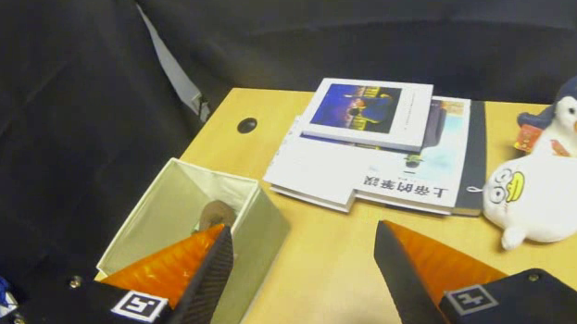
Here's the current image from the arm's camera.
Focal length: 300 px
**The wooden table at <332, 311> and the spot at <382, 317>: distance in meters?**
0.080

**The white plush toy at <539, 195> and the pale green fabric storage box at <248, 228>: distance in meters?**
0.413

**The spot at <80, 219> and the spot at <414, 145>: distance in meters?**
1.081

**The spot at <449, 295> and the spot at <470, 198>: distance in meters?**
0.423

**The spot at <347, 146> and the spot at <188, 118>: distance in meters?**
0.913

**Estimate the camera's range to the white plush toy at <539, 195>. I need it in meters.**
0.316

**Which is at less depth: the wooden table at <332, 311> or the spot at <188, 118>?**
wooden table at <332, 311>

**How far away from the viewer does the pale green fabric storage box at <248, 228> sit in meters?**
0.419

